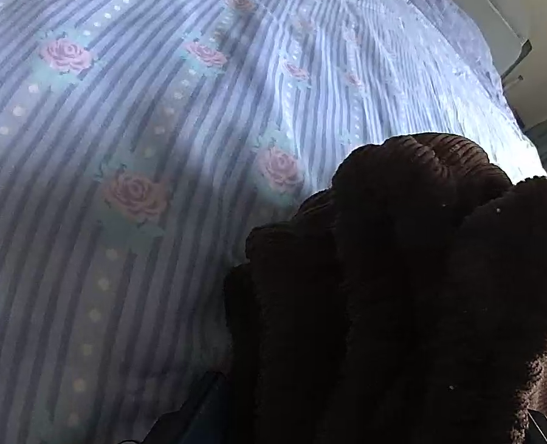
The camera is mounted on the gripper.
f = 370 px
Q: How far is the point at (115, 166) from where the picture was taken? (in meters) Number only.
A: 0.119
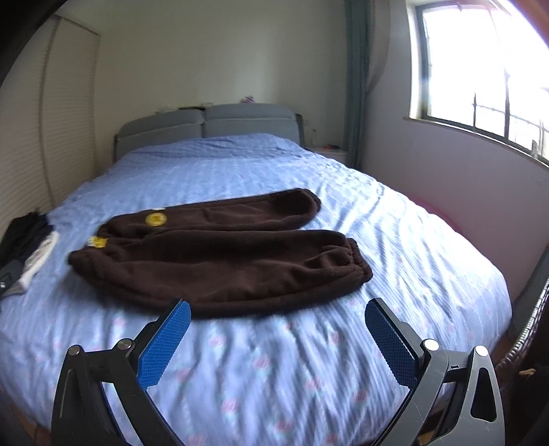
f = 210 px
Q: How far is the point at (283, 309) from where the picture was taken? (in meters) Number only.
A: 0.287
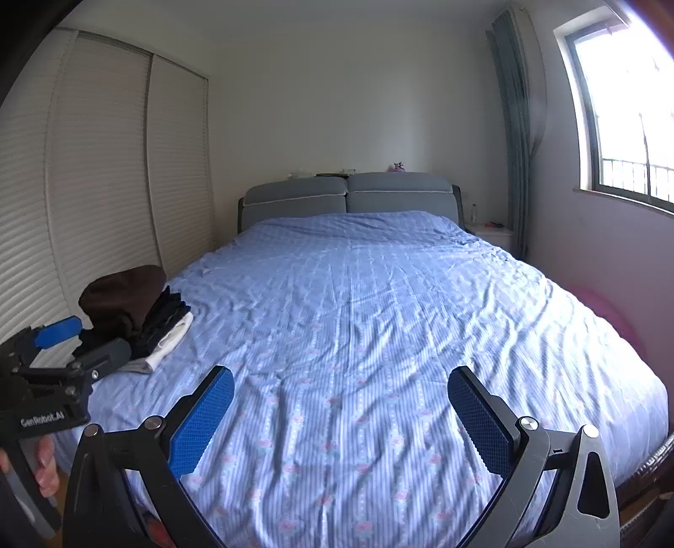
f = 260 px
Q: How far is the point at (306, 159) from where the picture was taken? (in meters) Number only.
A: 2.159
